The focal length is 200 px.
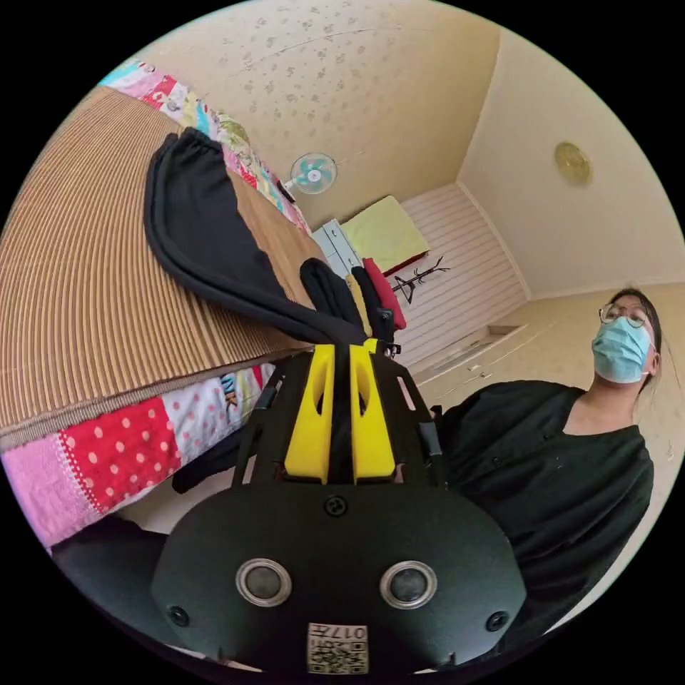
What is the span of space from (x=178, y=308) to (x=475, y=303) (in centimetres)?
316.9

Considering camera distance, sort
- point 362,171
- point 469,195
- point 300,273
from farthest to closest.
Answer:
point 469,195 → point 362,171 → point 300,273

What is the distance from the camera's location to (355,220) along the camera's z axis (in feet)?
7.518

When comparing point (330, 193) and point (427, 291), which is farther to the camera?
point (427, 291)

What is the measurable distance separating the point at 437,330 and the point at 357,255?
148.2cm

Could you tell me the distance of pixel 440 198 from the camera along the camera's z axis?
7.677ft

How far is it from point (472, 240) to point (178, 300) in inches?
133.62

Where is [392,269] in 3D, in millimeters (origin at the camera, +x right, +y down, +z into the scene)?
(582, -1022, 2393)

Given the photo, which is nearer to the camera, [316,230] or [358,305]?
[358,305]

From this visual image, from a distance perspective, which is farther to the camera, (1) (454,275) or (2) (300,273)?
(1) (454,275)

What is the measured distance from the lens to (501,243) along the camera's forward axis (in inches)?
90.63

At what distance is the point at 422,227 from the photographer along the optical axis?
2451 millimetres

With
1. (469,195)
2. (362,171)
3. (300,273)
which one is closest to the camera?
(300,273)

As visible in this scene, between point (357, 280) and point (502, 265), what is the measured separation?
2827 millimetres

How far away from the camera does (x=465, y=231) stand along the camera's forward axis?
2369mm

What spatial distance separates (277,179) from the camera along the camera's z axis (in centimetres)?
124.5

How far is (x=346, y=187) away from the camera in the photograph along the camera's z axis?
1.779m

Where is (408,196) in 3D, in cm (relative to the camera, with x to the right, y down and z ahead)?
(90.5, -222.5, 233.7)

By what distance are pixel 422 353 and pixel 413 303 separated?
71.1 cm

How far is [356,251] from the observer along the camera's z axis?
2290mm

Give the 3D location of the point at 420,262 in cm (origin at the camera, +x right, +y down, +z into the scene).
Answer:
(103.4, -120.8, 253.2)

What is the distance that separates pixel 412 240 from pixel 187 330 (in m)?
2.631

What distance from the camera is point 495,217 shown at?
2158mm
